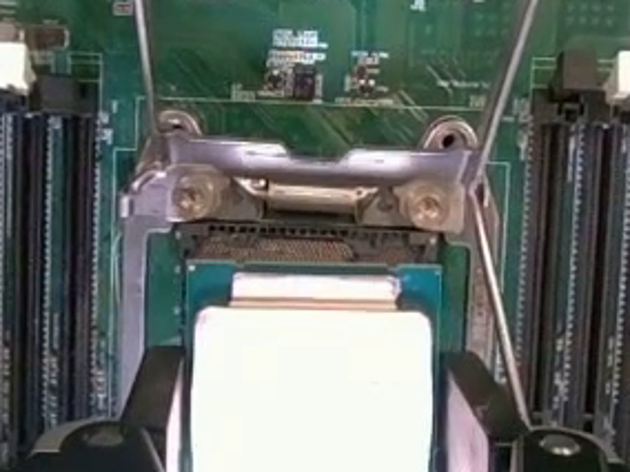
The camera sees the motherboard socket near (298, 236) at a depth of 17.7cm.
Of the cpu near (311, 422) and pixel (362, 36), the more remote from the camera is pixel (362, 36).
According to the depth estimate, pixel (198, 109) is 17.8cm from the camera.
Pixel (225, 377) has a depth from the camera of 14.3cm.
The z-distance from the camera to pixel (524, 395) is 18.6cm.
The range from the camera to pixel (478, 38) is 17.6cm.
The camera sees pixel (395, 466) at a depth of 14.5cm.
